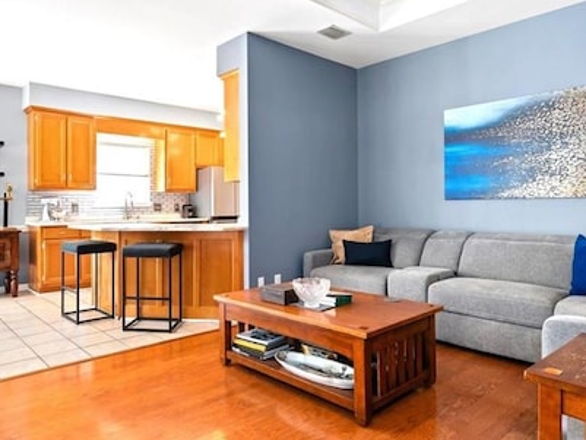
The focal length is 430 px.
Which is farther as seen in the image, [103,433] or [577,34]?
[577,34]

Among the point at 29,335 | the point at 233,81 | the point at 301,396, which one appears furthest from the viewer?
the point at 233,81

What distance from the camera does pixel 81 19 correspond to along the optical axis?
3.56 m

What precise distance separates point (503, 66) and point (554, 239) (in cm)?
161

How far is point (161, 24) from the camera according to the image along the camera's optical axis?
3.74m

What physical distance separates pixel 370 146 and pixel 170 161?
336 cm

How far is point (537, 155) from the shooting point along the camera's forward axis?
4.03 meters

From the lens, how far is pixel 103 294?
4247 millimetres

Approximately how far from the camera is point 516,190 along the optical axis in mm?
4161

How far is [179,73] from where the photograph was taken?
17.3 feet

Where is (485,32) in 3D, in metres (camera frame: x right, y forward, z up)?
(1.78, 4.30, 1.76)

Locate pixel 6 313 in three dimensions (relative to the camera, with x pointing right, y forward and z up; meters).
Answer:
(-2.94, 4.12, -0.96)

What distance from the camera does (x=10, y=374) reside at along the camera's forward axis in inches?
103

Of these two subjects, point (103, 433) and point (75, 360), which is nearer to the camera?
point (103, 433)

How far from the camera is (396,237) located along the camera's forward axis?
4.61 meters

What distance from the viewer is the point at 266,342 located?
9.22 feet

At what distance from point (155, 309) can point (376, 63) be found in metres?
3.68

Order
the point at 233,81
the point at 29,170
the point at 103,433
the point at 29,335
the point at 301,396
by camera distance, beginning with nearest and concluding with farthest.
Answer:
the point at 103,433, the point at 301,396, the point at 29,335, the point at 233,81, the point at 29,170

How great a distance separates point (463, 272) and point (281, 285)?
186cm

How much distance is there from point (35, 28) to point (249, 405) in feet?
12.3

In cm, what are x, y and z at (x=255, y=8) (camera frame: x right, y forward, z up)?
(-32, 351, 176)

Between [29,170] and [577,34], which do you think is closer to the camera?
[577,34]

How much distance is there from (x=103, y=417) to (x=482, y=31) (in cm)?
446
